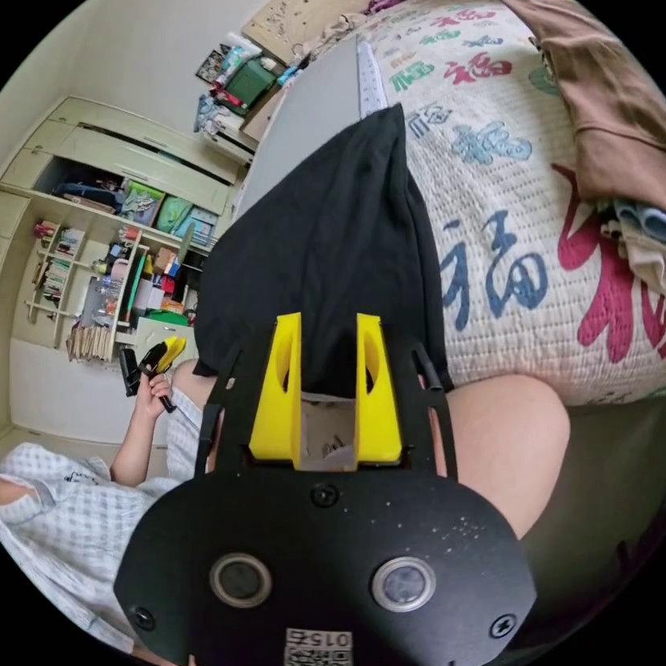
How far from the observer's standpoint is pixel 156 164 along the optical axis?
56.55 inches

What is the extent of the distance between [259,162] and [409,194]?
2.091 ft

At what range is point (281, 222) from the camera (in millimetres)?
302

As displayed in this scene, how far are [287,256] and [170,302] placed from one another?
7.334ft

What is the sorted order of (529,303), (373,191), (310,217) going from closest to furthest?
(529,303) → (373,191) → (310,217)

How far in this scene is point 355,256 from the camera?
0.694 ft

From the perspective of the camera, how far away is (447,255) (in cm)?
17.5

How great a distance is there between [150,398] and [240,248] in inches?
15.78

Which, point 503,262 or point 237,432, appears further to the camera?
point 503,262

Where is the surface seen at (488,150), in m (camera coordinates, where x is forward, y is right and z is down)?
(0.143, 0.153, -0.175)

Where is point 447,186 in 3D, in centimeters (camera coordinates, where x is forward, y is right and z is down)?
(18.0, 11.6, -14.5)

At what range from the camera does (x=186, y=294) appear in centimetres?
212.8

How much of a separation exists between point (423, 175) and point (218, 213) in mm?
2516

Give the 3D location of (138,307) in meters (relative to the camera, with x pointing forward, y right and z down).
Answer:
(1.641, -1.812, -0.215)

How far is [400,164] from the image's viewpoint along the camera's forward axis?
0.651 feet

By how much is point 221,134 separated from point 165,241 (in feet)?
3.554

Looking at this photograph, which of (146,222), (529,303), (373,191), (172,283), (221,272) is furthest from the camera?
(172,283)

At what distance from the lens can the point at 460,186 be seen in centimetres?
16.9

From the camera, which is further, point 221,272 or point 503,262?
point 221,272

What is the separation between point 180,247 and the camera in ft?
4.896

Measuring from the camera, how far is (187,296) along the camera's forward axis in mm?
2200

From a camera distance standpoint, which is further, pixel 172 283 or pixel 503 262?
pixel 172 283

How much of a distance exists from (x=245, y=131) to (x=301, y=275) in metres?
1.937
